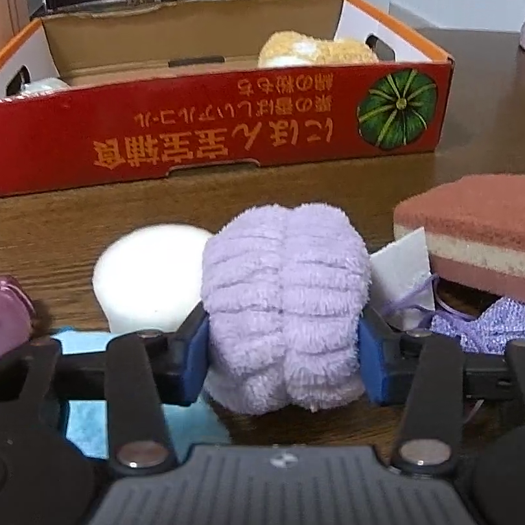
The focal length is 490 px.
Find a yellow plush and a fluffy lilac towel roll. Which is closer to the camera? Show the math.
Yellow plush: pixel (315, 49), depth ≈ 35.9 cm
Fluffy lilac towel roll: pixel (286, 273), depth ≈ 13.8 cm
Compare the depths: 13.8 < 35.9
Closer to the camera: fluffy lilac towel roll
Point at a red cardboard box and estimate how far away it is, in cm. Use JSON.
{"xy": [185, 150], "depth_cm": 29.7}
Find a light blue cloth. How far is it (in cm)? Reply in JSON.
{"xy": [88, 422], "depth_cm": 12.9}
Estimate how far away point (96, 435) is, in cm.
12.6
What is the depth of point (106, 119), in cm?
27.2
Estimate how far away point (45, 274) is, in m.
0.231
